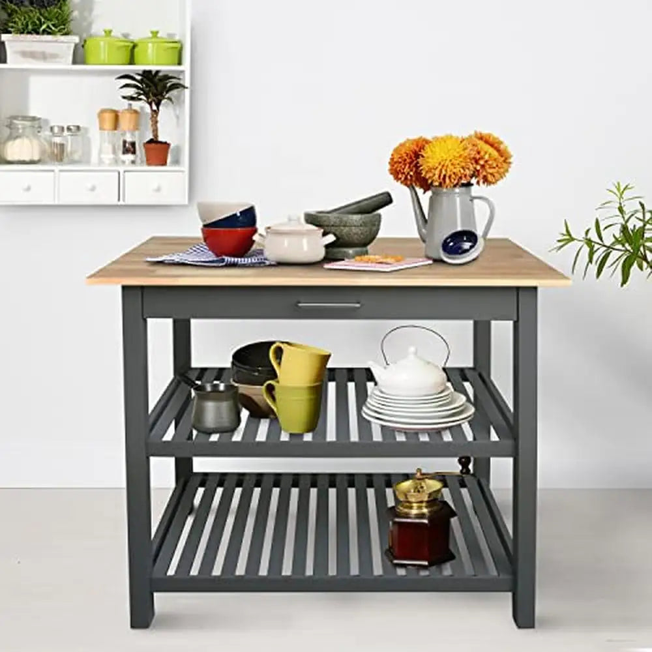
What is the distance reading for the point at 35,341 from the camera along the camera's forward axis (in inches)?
156

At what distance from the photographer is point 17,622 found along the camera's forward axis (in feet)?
9.49

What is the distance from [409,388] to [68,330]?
1486mm

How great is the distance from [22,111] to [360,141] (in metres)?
1.04

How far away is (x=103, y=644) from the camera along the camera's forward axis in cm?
277

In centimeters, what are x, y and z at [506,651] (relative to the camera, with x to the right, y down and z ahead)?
(40, 72, 274)

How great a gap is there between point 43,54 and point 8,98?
22 cm

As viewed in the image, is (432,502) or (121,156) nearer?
(432,502)

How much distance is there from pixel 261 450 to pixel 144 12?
5.45 feet

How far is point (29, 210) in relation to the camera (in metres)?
3.88

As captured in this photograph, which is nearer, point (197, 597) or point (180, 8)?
point (197, 597)

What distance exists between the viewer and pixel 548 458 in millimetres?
4023

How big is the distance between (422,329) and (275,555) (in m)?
1.21

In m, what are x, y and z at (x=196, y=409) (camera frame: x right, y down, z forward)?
(-0.30, 0.20, 2.91)

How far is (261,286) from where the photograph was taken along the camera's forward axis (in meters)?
2.72

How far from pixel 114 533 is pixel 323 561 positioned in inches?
33.8

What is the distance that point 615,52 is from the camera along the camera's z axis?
3.81 meters

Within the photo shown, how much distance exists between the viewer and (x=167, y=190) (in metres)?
3.71

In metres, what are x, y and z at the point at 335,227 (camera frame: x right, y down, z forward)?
(0.02, -0.23, 2.94)

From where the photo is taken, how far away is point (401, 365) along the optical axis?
2920 millimetres

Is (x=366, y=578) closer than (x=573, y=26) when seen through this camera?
Yes
